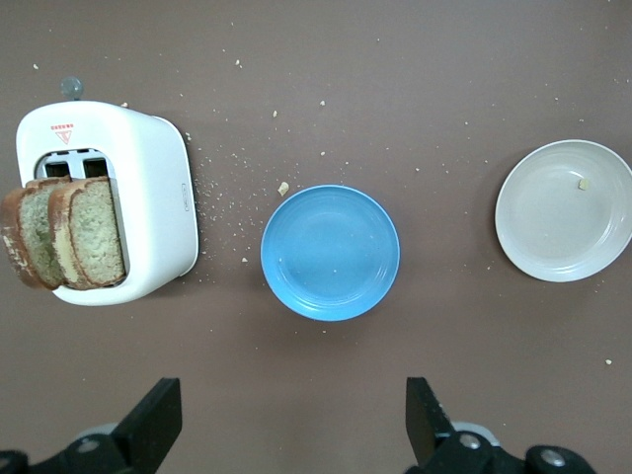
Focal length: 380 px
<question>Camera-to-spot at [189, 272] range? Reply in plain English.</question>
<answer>Close to 58.1 cm.</answer>
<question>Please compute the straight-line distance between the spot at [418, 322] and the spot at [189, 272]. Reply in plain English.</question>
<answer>I get 35.7 cm.</answer>
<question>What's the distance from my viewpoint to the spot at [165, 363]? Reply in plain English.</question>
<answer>60.8 cm from the camera.</answer>
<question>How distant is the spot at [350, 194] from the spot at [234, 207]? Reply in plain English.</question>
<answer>17.1 cm or so.</answer>
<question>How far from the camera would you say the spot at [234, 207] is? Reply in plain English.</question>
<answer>56.3 cm or so.</answer>
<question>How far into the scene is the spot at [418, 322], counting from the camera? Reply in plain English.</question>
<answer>Roughly 58.3 cm from the viewpoint.</answer>
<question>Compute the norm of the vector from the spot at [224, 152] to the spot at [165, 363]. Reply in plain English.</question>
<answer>Approximately 34.7 cm.</answer>
